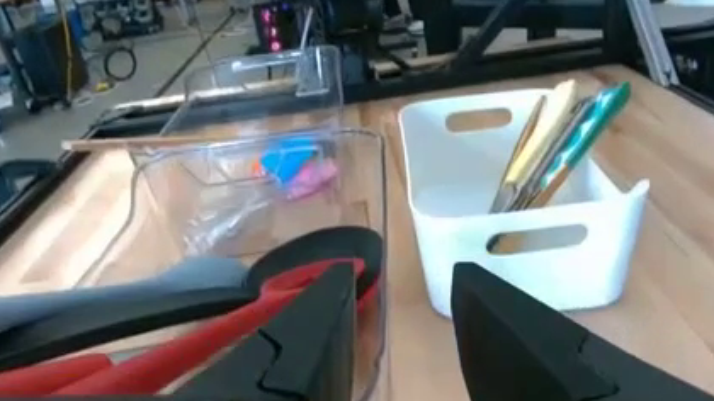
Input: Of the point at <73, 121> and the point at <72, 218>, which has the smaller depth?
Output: the point at <72, 218>
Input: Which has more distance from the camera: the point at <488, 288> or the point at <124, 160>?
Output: the point at <124, 160>
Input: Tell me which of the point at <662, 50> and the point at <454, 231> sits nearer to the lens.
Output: the point at <454, 231>
